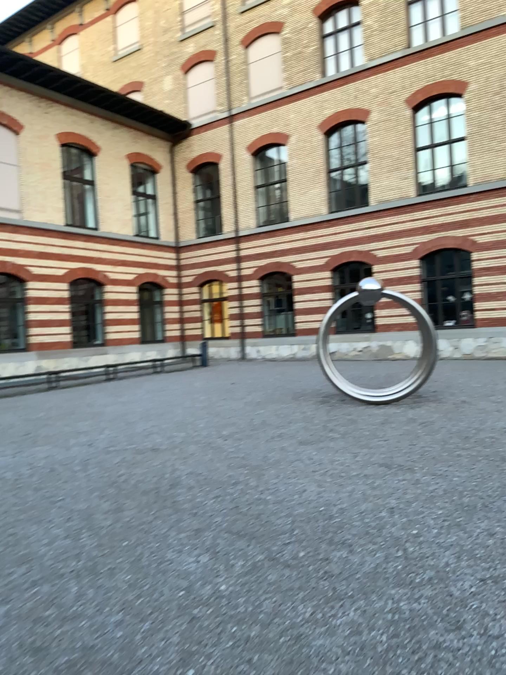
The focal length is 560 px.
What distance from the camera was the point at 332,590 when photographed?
10.3 feet

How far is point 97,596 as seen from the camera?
10.5 ft

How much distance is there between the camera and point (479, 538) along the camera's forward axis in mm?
3662

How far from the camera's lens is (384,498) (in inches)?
180

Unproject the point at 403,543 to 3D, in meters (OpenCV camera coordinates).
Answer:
(0.99, 1.40, 3.69)

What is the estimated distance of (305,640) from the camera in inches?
105

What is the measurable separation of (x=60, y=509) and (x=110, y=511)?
18.6 inches

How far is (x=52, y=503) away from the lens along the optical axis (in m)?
4.89

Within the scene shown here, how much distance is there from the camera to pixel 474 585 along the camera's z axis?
307 centimetres

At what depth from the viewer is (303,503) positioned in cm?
459

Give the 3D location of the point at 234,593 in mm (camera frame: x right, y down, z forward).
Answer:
(-97, 1481, 3166)

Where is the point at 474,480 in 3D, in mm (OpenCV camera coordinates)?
(1882, 1266, 4758)

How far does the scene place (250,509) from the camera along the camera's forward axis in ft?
14.9

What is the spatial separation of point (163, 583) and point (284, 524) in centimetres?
113
